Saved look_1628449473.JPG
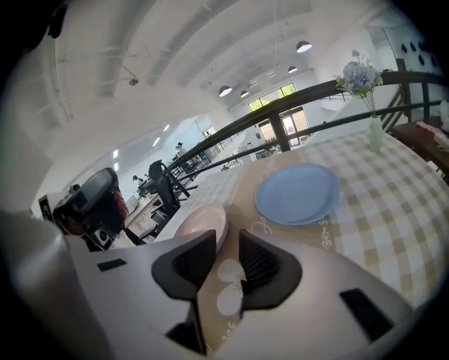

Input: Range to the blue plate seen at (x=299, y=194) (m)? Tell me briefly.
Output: Its depth is about 0.284 m.
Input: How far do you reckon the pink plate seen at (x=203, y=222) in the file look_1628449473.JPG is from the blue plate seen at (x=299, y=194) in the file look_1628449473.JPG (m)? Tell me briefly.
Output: It comes to 0.368 m.
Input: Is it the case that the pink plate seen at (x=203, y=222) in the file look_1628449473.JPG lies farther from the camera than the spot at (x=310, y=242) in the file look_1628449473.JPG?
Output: Yes
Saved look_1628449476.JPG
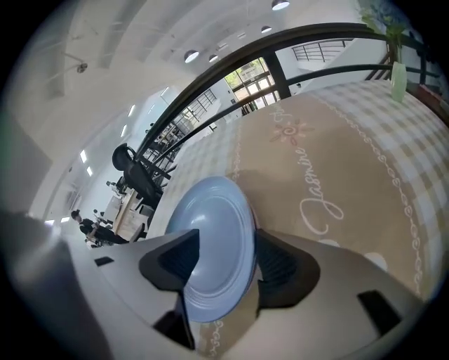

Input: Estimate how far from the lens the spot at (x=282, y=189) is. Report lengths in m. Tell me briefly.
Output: 0.178 m or so.
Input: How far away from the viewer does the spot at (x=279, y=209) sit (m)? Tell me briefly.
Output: I'd estimate 0.163 m.
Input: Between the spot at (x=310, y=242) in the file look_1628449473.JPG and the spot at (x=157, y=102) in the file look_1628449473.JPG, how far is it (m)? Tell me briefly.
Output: Looks like 4.469 m.
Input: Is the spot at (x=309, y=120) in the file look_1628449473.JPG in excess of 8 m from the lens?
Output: No
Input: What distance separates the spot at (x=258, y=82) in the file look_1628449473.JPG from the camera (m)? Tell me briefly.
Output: I'd estimate 4.448 m.
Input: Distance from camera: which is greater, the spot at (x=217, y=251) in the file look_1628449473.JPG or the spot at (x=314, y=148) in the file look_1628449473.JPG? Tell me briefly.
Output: Probably the spot at (x=314, y=148) in the file look_1628449473.JPG.
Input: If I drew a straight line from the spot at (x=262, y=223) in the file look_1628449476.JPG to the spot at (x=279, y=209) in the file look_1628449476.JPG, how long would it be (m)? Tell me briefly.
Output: Around 0.036 m, point to point.
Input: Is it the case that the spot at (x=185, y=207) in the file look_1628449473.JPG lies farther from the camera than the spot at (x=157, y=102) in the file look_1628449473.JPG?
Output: No
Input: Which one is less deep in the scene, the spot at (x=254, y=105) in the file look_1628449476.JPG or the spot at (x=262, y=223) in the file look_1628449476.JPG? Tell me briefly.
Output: The spot at (x=262, y=223) in the file look_1628449476.JPG.
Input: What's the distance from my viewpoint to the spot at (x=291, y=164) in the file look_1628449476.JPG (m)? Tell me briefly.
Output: Its depth is about 0.192 m.
